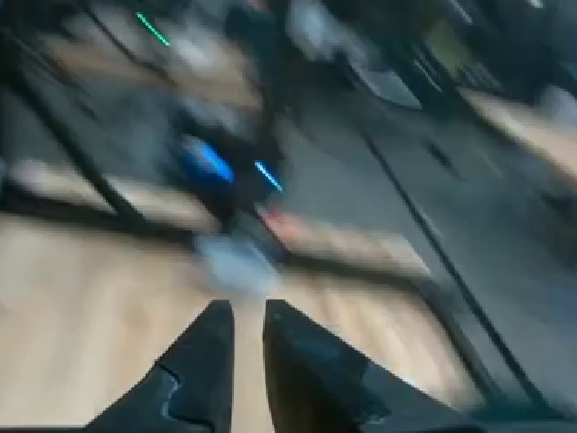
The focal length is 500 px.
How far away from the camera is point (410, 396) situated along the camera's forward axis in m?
0.069

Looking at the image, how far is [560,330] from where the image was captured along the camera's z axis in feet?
9.125

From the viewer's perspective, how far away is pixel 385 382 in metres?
0.072

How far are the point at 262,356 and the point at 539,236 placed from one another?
12.347 ft

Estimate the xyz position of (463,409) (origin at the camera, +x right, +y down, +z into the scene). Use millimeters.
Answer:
(227, 253, 683)

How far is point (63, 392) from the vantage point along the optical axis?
495 millimetres

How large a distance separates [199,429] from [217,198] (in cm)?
72.1

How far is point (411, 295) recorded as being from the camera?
2.932 ft

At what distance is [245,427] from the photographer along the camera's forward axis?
537mm

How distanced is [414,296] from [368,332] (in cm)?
16.0

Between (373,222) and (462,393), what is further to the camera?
(373,222)

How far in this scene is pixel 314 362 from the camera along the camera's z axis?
0.076m

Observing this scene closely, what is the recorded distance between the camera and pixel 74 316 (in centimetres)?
59.6

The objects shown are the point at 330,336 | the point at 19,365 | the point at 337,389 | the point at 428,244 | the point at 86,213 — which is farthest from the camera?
the point at 428,244

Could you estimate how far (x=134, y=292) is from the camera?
0.677 m

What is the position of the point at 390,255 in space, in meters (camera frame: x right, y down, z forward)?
(0.191, 0.075, 1.003)

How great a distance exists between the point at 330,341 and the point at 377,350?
2.245 ft

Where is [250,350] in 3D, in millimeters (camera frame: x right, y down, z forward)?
(-51, 175, 648)

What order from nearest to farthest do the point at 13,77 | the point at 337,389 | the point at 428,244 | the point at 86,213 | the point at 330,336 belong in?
1. the point at 337,389
2. the point at 330,336
3. the point at 13,77
4. the point at 86,213
5. the point at 428,244

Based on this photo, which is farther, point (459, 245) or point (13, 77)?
point (459, 245)

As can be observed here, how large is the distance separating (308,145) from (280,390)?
4.395 metres

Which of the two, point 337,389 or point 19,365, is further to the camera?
point 19,365

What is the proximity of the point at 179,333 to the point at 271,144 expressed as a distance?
11.05 inches
